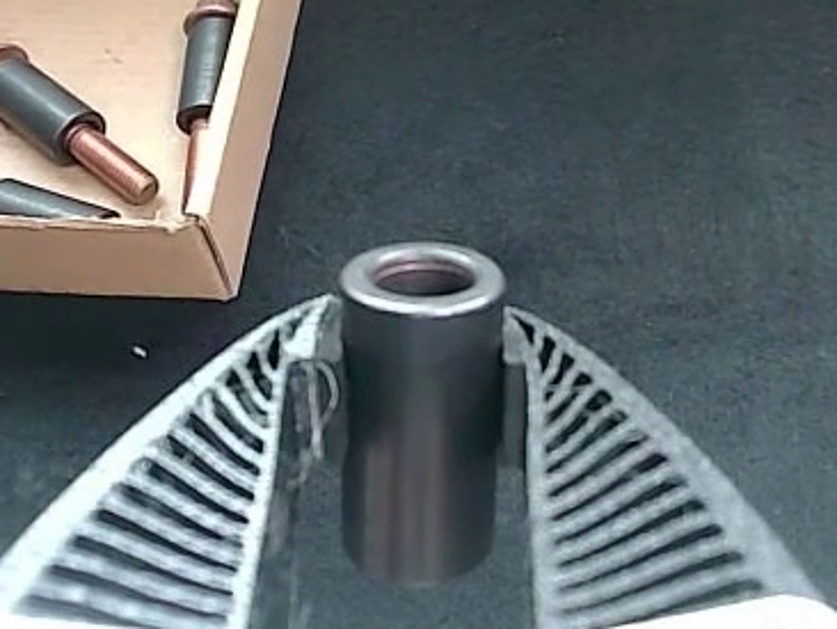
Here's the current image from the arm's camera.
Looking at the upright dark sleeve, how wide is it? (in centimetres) 1.9 cm
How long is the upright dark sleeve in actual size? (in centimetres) 4.1 cm
